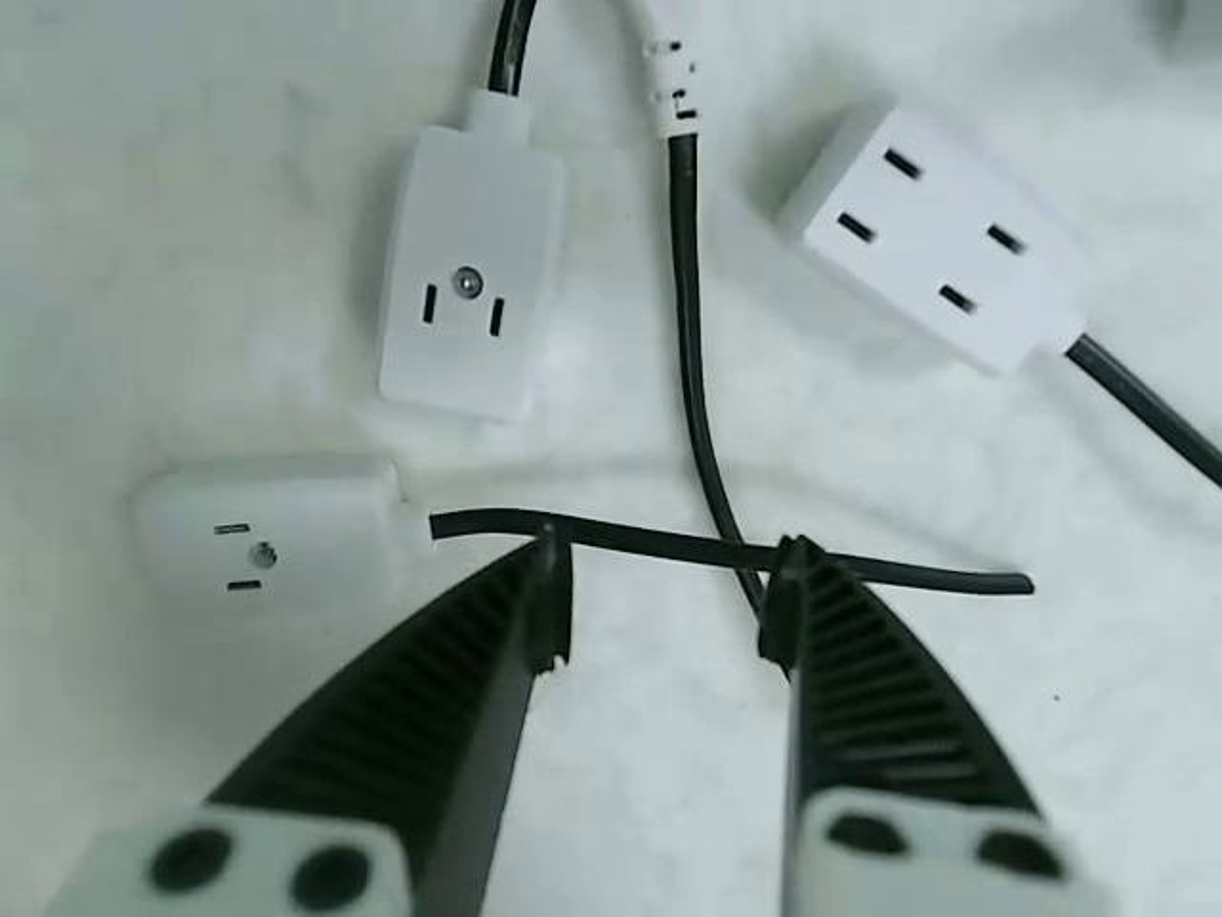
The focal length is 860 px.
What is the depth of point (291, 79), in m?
0.163
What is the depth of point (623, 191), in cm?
16.6
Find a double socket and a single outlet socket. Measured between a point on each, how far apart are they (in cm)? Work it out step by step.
Double socket: at (946, 230), depth ≈ 14.6 cm
Single outlet socket: at (468, 268), depth ≈ 15.2 cm
Offset across the image ≈ 8.1 cm
Depth offset = 15.2 - 14.6 = 0.6 cm
Total distance = √(offset across the image² + depth offset²) = √(8.1² + 0.6²) = 8.1 cm
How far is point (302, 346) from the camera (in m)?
0.178
